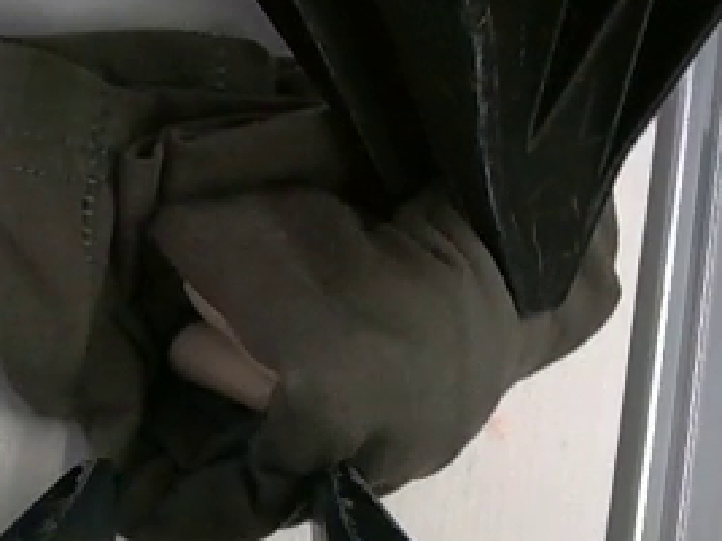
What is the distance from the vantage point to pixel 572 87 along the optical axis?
14.8 cm

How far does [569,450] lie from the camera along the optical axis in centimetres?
25.4

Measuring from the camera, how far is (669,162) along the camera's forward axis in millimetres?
289

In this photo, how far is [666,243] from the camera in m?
0.285

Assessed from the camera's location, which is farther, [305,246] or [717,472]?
[717,472]

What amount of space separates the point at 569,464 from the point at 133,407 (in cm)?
12.6

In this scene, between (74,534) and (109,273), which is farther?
(109,273)

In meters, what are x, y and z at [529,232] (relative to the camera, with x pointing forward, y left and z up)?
(0.161, -0.025, 0.006)

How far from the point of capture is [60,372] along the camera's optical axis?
158 millimetres

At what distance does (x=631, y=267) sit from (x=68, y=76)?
16.6 centimetres

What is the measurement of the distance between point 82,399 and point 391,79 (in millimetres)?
69

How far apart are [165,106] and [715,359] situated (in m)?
0.184

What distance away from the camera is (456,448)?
0.159 m

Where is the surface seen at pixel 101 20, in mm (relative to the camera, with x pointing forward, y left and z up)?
(178, 45, 43)

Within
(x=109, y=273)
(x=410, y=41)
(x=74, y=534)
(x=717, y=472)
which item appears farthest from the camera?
(x=717, y=472)

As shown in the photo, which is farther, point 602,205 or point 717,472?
point 717,472

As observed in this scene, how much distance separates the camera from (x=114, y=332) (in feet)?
0.534

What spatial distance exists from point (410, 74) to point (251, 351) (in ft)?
0.144

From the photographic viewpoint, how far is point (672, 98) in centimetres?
29.2

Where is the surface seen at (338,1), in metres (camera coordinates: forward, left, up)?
(0.141, 0.003, 0.036)

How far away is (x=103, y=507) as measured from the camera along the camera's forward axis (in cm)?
12.9

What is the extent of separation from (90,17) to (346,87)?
53mm

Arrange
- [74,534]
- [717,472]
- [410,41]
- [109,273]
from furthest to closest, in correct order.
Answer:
1. [717,472]
2. [109,273]
3. [410,41]
4. [74,534]
